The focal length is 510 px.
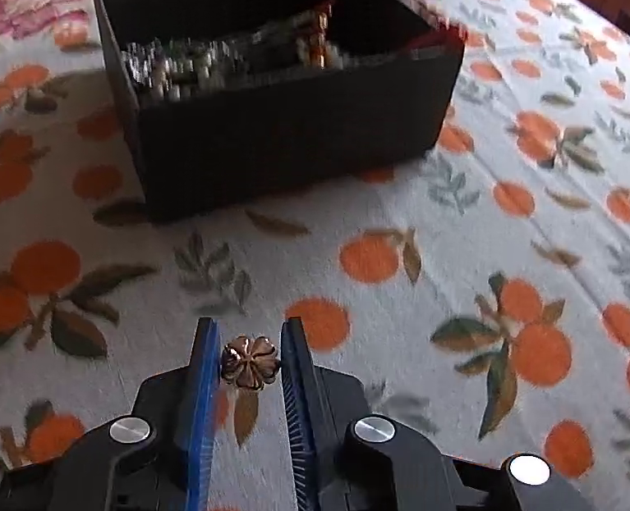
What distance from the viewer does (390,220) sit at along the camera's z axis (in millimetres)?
198

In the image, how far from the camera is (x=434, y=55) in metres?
0.174

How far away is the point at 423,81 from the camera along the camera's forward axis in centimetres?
18.2

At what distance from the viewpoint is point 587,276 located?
0.630 ft

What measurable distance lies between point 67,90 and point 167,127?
0.403 ft

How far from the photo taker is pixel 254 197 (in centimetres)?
19.1

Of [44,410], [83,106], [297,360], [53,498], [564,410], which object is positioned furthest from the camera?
[83,106]

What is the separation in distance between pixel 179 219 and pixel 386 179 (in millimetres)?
87

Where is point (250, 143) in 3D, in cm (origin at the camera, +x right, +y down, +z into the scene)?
(-2.2, -3.8, 16.8)

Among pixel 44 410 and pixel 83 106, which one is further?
pixel 83 106

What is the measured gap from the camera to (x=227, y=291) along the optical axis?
0.556 feet

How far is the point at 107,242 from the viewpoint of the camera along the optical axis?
17.5cm

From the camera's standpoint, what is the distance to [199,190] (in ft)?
0.575

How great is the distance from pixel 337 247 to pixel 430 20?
101mm

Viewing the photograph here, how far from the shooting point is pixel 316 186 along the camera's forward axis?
0.670ft

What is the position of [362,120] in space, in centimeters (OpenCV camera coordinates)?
(1.8, -5.0, 18.4)

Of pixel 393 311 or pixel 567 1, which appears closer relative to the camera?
pixel 393 311

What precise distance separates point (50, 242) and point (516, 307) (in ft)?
0.578

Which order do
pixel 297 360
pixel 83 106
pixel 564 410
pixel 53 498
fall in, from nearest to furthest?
pixel 53 498
pixel 297 360
pixel 564 410
pixel 83 106

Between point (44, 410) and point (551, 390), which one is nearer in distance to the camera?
point (44, 410)

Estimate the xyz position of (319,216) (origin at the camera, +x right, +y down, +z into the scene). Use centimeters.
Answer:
(0.2, -1.5, 19.4)

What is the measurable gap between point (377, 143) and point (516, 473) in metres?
0.150

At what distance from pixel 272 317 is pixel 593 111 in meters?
0.242
